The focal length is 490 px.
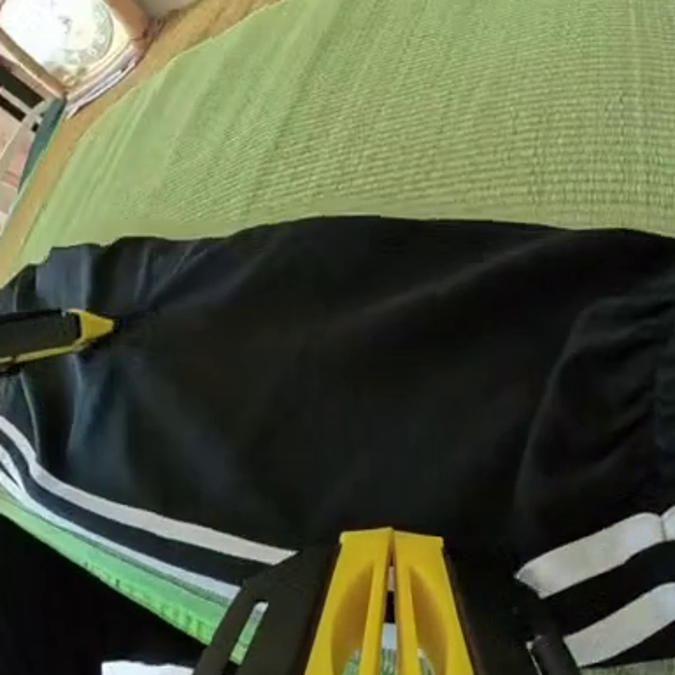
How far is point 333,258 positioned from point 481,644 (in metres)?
0.24

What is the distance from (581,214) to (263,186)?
246mm

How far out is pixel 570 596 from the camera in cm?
13.4

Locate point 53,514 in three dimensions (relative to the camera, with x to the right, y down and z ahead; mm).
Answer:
(-240, 125, 360)

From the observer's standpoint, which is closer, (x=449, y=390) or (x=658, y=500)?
(x=658, y=500)

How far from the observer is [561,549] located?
146 millimetres

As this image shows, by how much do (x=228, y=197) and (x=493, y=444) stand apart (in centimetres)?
32.6

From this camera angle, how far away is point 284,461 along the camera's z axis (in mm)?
252

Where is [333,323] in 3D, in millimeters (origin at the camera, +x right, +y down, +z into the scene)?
(-2, -8, 274)

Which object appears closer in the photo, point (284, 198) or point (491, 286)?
point (491, 286)

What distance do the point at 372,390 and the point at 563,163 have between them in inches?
6.46

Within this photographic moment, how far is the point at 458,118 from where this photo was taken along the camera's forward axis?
32.2cm

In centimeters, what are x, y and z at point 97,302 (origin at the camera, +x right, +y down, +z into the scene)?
(-22.1, -4.6, 45.3)

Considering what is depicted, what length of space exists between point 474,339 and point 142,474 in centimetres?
22.8

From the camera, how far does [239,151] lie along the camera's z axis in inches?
18.15

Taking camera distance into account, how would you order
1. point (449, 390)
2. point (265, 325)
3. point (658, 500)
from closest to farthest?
point (658, 500)
point (449, 390)
point (265, 325)

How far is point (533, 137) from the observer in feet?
0.92

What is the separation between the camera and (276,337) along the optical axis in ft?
0.96

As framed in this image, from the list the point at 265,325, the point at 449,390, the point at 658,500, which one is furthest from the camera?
the point at 265,325

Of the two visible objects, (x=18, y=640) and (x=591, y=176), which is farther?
(x=18, y=640)

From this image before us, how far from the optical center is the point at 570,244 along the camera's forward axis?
0.695 feet

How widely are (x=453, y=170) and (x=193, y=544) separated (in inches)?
10.47

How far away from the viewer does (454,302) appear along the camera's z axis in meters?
0.23
